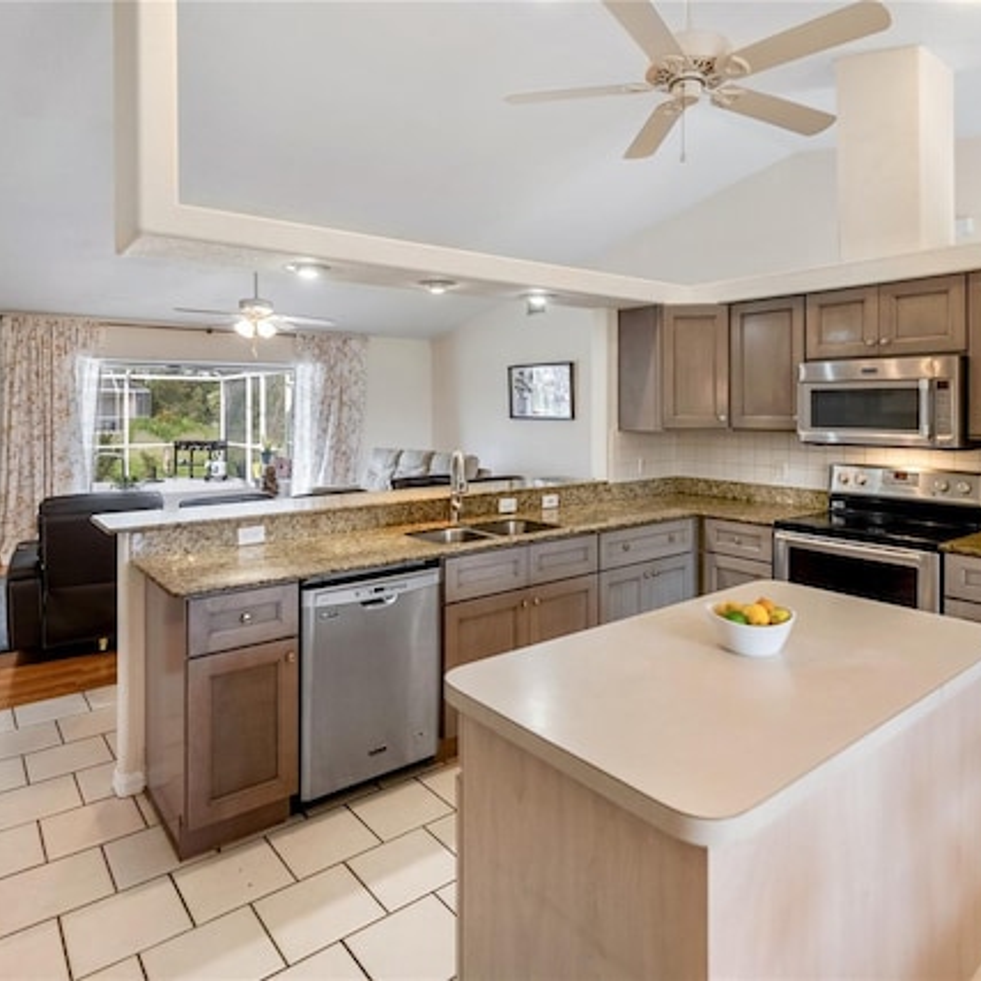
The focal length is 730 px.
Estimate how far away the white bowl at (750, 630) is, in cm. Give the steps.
Endpoints: (712, 618), (795, 618)
Actual span ~ 19.4 cm
Span in pixels = 795 - 712 = 83 px
Depth = focal length * actual span / span in pixels = 730 * 19.4 / 83 = 170.6 cm
